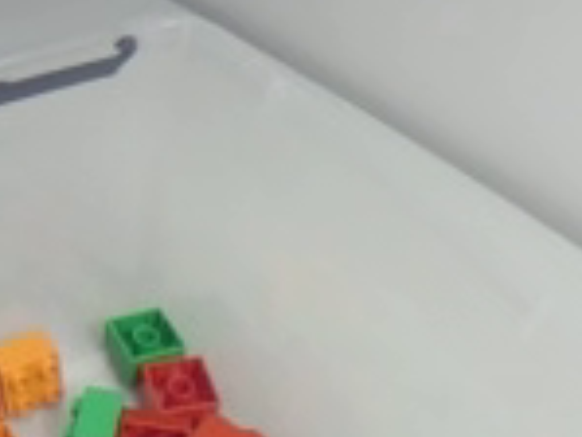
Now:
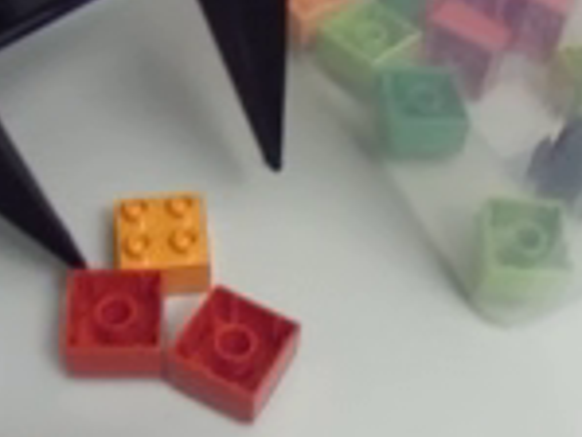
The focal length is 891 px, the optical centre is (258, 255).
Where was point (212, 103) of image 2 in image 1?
out of view
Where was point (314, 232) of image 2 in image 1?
out of view
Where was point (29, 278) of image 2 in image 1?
out of view
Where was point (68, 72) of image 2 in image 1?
out of view
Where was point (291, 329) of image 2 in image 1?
out of view
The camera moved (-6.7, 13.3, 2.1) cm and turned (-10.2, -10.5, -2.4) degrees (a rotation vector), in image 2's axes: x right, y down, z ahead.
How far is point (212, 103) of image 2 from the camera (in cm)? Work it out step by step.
Same point in image 1: out of view, so can't triangulate
Depth ≈ 37.5 cm
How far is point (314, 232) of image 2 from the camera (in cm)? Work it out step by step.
Same point in image 1: out of view, so can't triangulate
Depth ≈ 33.6 cm
